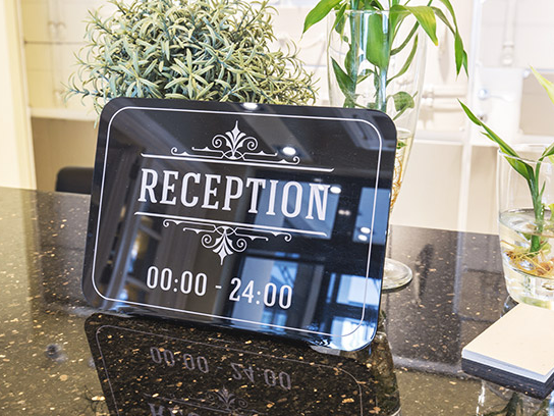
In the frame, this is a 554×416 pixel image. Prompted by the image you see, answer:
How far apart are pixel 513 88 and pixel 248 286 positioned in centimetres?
243

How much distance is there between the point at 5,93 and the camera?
11.1 ft

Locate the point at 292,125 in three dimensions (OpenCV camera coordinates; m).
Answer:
(0.02, -0.08, 0.60)

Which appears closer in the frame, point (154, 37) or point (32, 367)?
point (32, 367)

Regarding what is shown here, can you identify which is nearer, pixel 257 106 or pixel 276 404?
pixel 276 404

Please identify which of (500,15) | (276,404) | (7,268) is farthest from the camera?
(500,15)

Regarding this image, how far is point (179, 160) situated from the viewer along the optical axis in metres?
0.63

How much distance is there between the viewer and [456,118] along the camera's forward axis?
9.29 ft

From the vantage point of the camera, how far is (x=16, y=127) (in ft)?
11.3

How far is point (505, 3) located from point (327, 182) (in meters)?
2.39

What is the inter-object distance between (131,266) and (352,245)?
0.73 feet

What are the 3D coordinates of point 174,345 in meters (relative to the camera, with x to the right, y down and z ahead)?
(-0.09, 0.12, 0.57)

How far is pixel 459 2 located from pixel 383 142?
2373mm

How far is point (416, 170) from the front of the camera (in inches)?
117

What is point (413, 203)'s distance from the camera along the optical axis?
303cm

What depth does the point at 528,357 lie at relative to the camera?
513 mm

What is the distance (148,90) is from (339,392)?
0.36 metres

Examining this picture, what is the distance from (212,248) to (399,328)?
0.20 meters

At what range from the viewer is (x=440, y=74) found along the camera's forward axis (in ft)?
9.05

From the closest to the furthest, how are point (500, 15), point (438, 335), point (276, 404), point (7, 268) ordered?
point (276, 404), point (438, 335), point (7, 268), point (500, 15)

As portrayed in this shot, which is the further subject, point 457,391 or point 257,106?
point 257,106

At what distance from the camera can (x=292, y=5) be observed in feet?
9.58

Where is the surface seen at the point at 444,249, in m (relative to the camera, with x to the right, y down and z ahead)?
(0.23, 0.06, 0.86)
